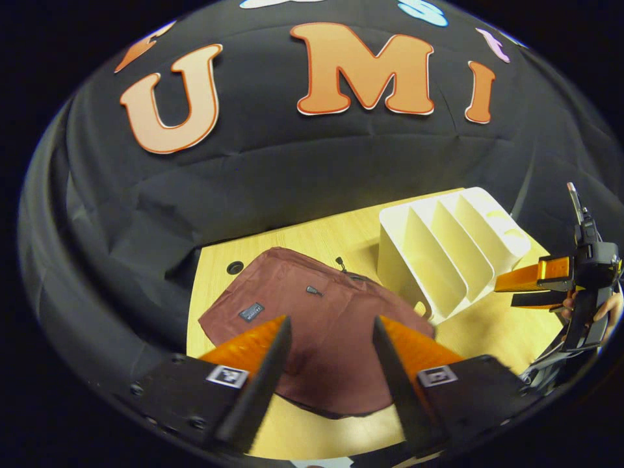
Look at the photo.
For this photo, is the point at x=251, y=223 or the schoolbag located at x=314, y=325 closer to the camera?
the schoolbag located at x=314, y=325
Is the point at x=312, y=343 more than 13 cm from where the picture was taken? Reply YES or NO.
YES
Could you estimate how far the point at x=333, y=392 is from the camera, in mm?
253 mm
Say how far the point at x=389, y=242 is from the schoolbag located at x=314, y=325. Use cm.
23.4 cm
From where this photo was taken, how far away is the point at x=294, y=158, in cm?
49.4 cm
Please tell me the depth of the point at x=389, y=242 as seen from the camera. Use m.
0.387 m
